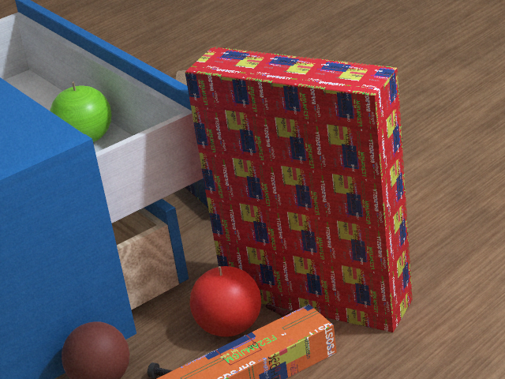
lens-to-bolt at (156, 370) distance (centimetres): 116
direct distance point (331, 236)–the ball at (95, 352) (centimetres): 25
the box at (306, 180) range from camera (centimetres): 113
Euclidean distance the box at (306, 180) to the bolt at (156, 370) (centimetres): 24
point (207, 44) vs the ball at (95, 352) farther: point (207, 44)
